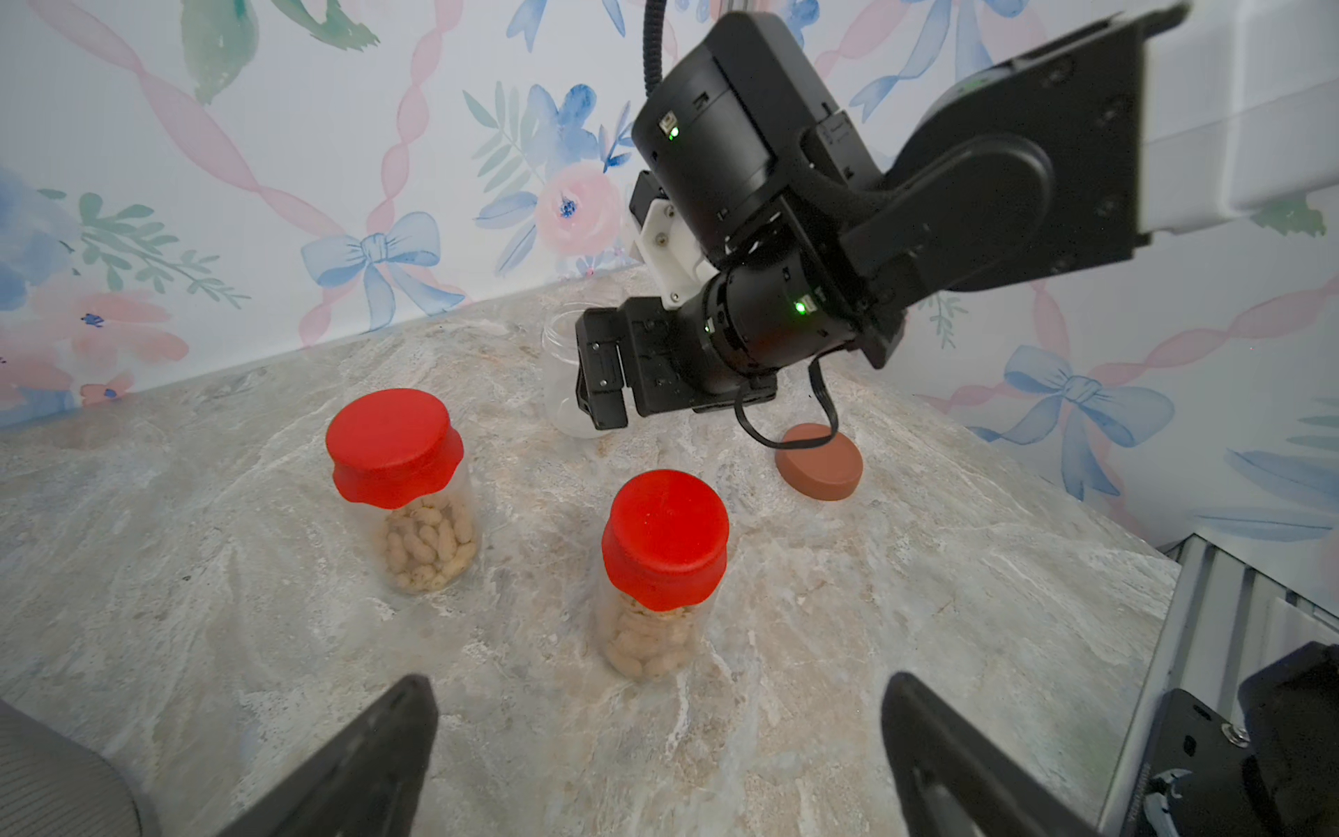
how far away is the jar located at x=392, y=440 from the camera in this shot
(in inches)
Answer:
Its depth is about 10.4 inches.
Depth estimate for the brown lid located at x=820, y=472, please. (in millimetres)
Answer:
The depth is 442 millimetres.
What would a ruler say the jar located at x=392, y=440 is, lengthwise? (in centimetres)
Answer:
Best guess, 13.6 centimetres.
